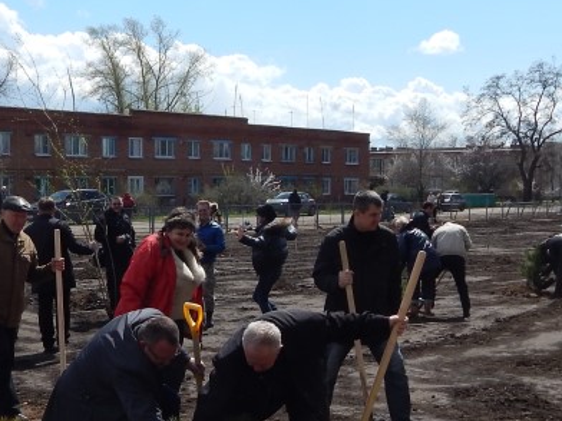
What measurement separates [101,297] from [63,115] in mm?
3948

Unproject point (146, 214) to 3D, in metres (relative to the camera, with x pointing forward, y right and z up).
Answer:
(41.08, -5.88, -0.16)

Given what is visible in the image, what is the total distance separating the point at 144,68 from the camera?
230 ft

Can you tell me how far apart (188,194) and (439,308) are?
46.2 meters

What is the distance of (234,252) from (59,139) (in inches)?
725

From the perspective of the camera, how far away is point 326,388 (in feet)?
19.7

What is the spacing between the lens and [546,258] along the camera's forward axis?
1642cm

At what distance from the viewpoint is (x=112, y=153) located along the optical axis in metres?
56.2

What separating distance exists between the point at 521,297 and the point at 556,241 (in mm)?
1156

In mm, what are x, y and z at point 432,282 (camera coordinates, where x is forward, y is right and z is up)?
(14107, 2205, -1069)

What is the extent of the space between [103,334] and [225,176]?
48.3m

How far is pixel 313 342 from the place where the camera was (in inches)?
214

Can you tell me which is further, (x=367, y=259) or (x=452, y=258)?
(x=452, y=258)

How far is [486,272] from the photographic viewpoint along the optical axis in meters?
21.8

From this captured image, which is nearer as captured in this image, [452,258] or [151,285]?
[151,285]

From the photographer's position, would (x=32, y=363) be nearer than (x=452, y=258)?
Yes

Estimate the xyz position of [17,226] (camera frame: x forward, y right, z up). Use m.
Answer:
(6.95, -1.97, -0.12)

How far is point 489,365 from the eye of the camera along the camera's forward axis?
1042 cm

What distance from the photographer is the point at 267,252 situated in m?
11.8

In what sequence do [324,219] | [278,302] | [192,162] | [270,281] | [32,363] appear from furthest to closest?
[192,162]
[324,219]
[278,302]
[270,281]
[32,363]

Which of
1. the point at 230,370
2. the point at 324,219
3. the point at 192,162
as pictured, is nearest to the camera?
the point at 230,370

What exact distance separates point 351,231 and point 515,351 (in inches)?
198

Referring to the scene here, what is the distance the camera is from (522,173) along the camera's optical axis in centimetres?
7232
